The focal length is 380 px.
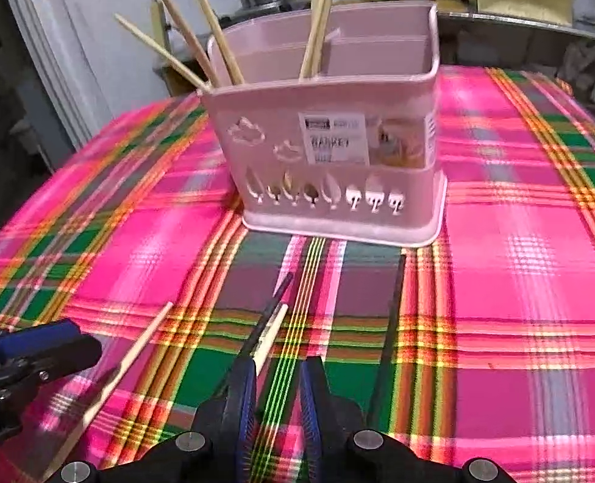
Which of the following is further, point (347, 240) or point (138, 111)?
point (138, 111)

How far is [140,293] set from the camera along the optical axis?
0.829 ft

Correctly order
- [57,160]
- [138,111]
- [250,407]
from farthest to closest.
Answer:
[57,160]
[138,111]
[250,407]

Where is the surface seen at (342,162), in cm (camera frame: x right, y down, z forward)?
(2.7, -4.7, 21.8)

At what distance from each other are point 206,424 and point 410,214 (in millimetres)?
180

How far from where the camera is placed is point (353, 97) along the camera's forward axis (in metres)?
0.185

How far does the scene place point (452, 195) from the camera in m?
0.266

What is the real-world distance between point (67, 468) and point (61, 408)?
0.173 m

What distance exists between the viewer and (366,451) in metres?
0.072

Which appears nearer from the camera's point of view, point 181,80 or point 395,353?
point 395,353

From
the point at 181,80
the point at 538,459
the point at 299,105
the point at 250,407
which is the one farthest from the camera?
the point at 181,80

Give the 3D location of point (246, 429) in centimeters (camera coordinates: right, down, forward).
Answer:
(-1.2, 4.6, 8.4)

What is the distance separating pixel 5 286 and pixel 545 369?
0.464 m

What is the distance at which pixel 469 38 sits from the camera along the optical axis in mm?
1154

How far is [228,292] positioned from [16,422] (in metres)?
0.153

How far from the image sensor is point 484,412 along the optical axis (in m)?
0.144

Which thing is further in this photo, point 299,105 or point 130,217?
point 130,217

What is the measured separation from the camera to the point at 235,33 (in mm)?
250

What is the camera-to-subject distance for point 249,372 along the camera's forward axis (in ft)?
0.350

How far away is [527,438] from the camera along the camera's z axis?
12.9cm

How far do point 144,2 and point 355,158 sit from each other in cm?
135.1

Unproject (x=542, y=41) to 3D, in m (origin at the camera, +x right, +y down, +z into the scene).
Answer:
(0.939, -0.784, 1.056)

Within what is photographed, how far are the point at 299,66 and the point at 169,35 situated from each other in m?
1.314
